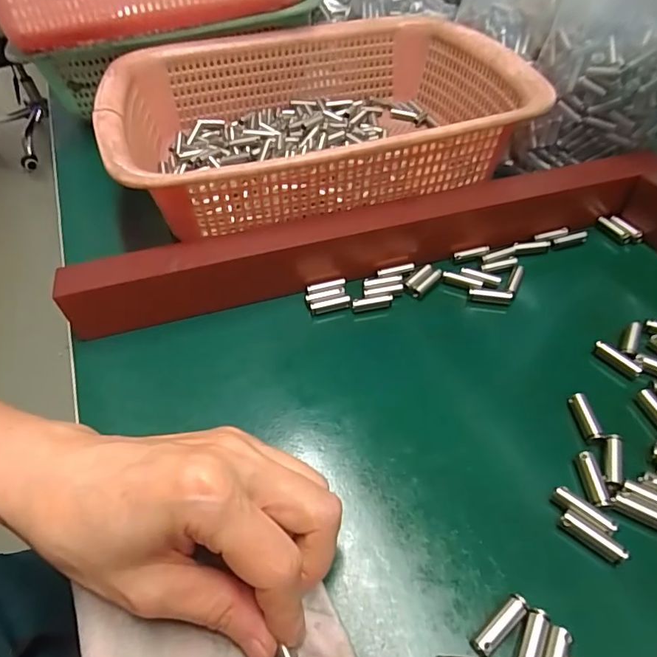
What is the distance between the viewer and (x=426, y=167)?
30.4cm

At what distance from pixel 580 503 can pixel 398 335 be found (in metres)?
0.338

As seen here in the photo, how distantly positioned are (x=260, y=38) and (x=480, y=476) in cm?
52.6

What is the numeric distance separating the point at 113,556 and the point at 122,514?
1.4 centimetres

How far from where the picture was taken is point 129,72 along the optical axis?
0.361 metres

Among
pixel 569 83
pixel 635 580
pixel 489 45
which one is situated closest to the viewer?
pixel 569 83

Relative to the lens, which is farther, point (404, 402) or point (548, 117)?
point (404, 402)

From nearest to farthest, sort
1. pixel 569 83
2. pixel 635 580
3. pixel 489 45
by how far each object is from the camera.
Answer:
pixel 569 83 → pixel 489 45 → pixel 635 580

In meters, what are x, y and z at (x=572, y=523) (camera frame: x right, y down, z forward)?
(0.100, 0.080, 0.186)

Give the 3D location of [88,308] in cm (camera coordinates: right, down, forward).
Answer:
(-13.5, -1.1, 25.3)

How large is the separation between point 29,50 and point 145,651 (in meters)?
0.461

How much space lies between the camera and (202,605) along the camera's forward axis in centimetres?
15.4

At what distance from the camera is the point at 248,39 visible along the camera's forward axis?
15.79 inches

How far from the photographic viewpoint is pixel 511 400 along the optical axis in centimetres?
53.6

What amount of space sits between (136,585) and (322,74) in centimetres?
43.1

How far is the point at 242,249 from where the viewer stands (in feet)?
0.864

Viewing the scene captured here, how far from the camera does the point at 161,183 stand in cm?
24.7

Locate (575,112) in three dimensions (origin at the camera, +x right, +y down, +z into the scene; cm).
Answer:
(16.9, -14.8, 32.0)

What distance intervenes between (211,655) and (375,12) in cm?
49.9

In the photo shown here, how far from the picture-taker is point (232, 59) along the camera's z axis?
39.9 centimetres

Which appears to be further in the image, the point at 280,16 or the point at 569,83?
the point at 280,16

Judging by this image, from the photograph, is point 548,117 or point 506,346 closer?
point 548,117

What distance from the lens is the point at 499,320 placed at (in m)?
0.503
